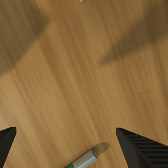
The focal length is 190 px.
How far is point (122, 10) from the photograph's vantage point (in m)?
0.150

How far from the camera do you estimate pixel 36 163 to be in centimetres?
17.1

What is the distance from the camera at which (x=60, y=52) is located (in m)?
0.150

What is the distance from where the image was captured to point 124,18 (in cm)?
15.2

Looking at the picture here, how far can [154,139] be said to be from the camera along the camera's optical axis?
0.186m

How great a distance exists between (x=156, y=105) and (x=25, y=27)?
5.22 inches

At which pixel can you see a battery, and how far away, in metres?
(84, 160), 0.168 metres

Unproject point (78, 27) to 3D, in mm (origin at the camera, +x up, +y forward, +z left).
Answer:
(45, 147, 4)

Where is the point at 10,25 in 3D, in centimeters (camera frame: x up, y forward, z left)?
(4.5, 13.8, 5.6)

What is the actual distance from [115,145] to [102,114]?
3.5 cm

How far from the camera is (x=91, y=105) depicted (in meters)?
0.166

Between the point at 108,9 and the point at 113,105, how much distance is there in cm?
8.1

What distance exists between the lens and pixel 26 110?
157mm

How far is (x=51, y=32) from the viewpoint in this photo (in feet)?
0.475
